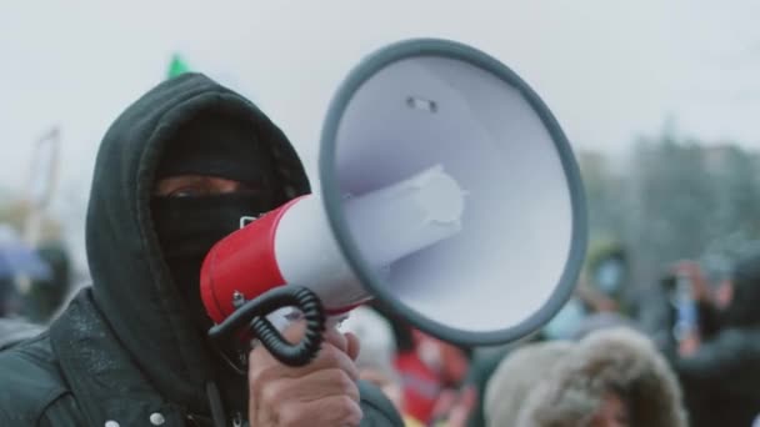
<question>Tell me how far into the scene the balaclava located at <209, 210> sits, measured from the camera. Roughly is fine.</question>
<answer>173 centimetres</answer>
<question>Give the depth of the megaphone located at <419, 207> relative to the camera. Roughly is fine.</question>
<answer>146 centimetres</answer>
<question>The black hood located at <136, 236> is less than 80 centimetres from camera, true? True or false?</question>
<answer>False</answer>
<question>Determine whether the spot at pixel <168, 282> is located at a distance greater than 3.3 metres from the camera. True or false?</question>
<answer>False</answer>
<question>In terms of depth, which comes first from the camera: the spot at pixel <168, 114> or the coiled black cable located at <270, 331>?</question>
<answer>The coiled black cable located at <270, 331></answer>
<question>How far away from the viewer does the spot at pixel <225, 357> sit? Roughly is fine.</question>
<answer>172 centimetres</answer>
